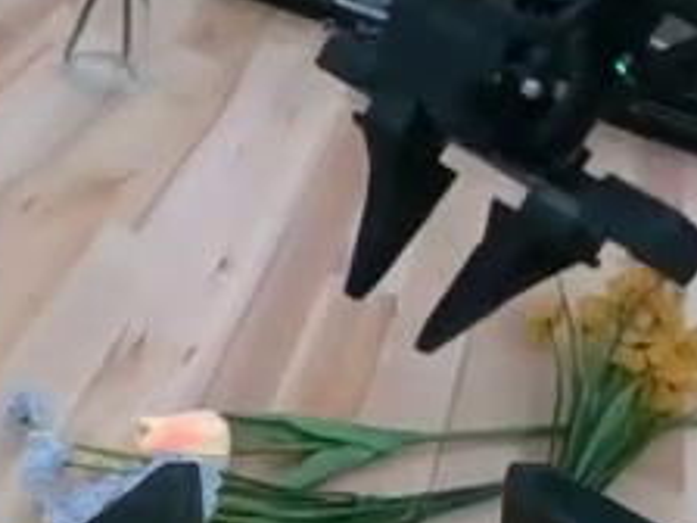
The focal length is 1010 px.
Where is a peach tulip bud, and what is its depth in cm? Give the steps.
Pixel: (194, 434)
Edges: (138, 435), (228, 435)
Size in the image = 228 - 138 = 90 px
Real size ≈ 4.4 cm
Depth = focal length * real size / size in the image = 1010 * 4.4 / 90 = 49.4 cm
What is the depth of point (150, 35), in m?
0.750
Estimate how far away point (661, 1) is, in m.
0.324
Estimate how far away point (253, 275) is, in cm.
58.6
